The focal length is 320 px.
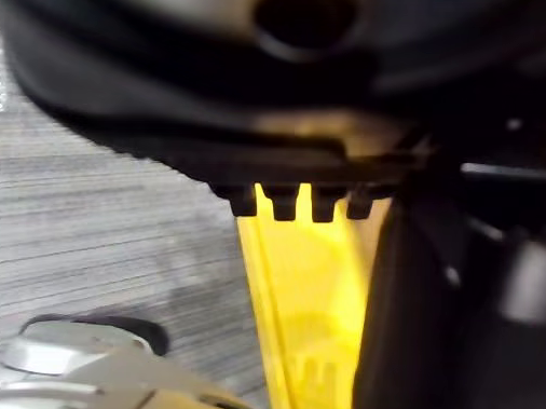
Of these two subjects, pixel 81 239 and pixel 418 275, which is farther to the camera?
pixel 81 239

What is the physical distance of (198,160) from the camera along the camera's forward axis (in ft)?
0.222

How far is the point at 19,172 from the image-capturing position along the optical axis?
59.9 cm

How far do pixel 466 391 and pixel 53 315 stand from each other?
0.644m

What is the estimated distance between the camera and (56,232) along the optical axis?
1.913 feet

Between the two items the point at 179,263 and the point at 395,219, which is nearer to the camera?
the point at 395,219

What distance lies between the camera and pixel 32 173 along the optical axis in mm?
603

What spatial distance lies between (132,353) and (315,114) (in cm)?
14.1

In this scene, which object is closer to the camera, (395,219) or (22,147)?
(395,219)

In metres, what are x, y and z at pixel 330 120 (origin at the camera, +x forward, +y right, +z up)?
(0.054, 0.010, 0.014)

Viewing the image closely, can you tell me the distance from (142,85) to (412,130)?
0.139 feet

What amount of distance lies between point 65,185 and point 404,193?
671 millimetres

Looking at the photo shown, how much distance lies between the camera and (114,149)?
0.067 meters

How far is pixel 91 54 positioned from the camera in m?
0.051

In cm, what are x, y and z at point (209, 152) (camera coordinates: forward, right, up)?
(6.4, -1.2, 0.9)

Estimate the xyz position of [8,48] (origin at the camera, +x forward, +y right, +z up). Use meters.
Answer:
(0.054, -0.039, 0.023)

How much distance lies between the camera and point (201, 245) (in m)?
0.634

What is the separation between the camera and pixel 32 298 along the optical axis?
0.545 m

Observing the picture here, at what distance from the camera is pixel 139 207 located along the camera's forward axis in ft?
2.060

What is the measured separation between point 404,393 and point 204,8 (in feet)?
0.213

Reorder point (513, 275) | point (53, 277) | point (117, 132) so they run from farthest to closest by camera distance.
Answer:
1. point (53, 277)
2. point (117, 132)
3. point (513, 275)

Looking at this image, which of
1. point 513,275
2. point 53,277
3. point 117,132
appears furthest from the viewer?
point 53,277

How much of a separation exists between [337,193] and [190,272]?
22.04 inches
